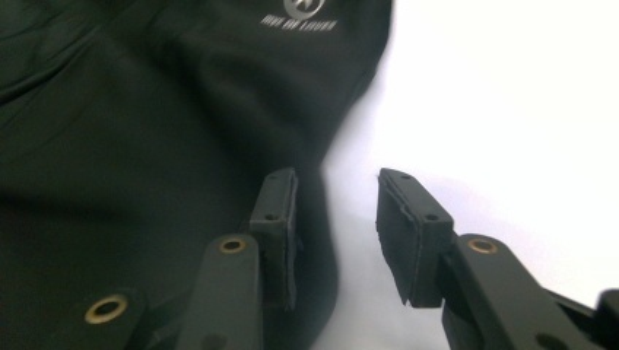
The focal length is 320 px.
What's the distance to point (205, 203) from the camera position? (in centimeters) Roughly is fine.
~13 centimeters.
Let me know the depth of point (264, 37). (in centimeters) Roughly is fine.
~18 centimeters.
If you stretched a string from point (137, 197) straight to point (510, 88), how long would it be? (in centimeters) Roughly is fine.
~18 centimeters.
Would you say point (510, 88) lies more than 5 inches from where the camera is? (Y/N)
Y.
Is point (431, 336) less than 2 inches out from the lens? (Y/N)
N.
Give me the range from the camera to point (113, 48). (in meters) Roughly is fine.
~0.19 meters.
